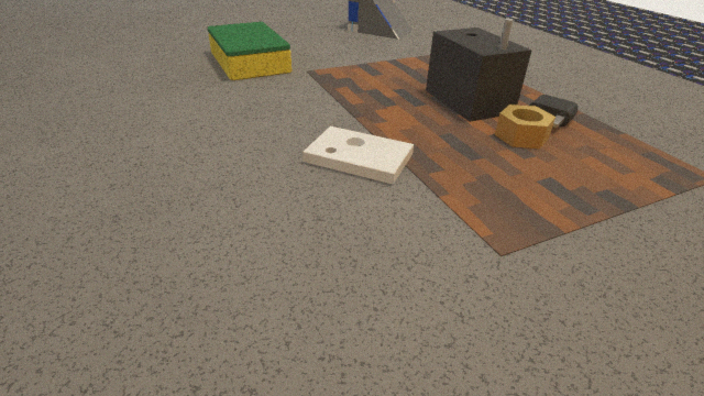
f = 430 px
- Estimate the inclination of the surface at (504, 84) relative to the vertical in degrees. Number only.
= 0
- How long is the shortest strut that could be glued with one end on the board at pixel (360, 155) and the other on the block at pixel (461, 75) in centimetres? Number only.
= 8.4
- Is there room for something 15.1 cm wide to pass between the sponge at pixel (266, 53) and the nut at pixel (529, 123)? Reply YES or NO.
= YES
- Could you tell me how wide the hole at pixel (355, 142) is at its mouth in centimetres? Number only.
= 1.5
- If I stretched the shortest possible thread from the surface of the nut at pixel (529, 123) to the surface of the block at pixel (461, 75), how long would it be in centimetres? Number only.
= 1.8
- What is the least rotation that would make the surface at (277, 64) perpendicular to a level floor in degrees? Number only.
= 0
